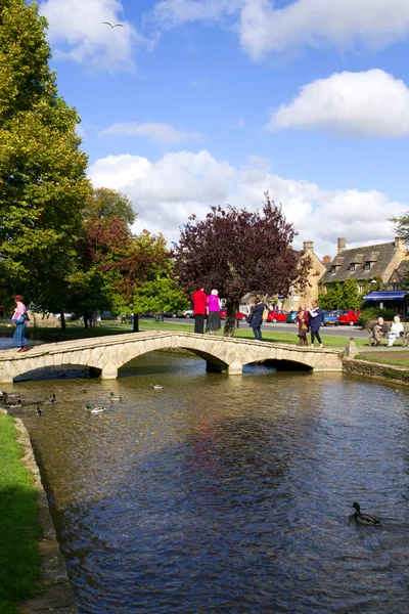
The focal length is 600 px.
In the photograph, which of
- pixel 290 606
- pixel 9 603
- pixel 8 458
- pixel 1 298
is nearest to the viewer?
pixel 9 603

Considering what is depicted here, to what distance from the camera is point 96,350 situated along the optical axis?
24.7 metres

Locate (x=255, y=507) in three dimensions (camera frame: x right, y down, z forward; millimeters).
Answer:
(881, 3480, 10383)

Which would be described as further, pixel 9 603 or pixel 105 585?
pixel 105 585

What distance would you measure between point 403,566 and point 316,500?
2.58 meters

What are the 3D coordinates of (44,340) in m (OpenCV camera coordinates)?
(-12.33, 2.56, 45.97)

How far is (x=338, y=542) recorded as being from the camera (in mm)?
8945

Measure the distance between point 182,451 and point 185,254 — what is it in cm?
2085

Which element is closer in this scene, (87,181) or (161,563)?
(161,563)

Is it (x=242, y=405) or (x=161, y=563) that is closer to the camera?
(x=161, y=563)

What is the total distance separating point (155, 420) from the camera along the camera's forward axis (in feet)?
56.5

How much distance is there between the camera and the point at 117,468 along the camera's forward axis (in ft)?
40.9

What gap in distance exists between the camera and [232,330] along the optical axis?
34.6 metres

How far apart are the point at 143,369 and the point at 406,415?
15668 mm

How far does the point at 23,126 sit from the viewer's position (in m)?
25.2

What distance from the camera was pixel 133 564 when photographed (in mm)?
8250

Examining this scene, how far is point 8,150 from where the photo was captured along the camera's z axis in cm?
2272

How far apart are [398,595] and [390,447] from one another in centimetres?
695

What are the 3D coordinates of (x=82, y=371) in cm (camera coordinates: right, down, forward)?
(-612, 325, 2988)

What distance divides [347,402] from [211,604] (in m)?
13.6

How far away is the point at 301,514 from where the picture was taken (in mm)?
10039

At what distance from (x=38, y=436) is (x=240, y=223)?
21092 millimetres

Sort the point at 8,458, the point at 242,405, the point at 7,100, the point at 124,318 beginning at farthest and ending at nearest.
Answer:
the point at 124,318, the point at 7,100, the point at 242,405, the point at 8,458
